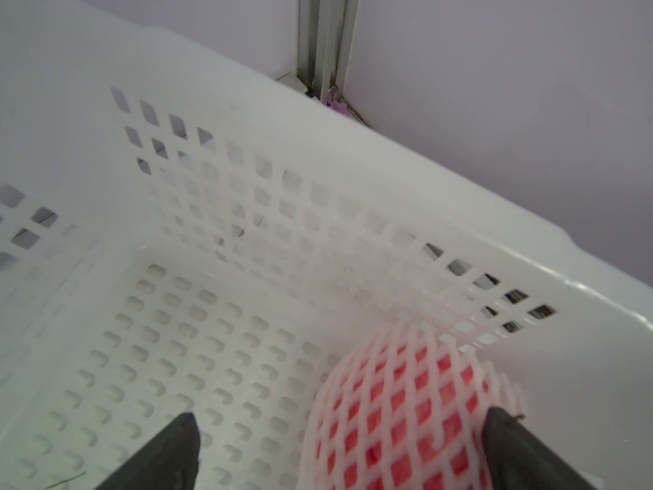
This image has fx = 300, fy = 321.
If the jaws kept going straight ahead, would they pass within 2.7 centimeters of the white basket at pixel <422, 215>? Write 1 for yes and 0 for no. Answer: 0
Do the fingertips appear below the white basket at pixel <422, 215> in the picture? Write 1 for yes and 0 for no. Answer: 1.
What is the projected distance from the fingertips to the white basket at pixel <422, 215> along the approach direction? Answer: Still 2.2 centimeters.
